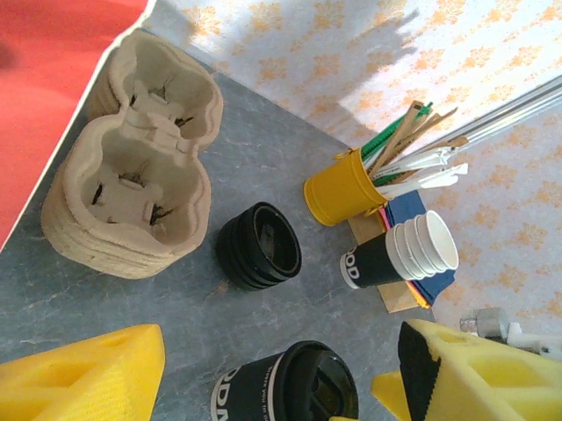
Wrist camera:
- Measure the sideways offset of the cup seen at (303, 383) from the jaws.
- 1.7 cm right.
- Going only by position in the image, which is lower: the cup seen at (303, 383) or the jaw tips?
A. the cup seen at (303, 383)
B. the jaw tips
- A.
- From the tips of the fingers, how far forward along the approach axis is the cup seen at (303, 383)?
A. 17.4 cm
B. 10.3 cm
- B.
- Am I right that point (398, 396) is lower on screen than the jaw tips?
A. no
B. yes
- B.
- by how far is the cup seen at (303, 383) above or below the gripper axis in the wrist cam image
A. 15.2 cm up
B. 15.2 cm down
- B.
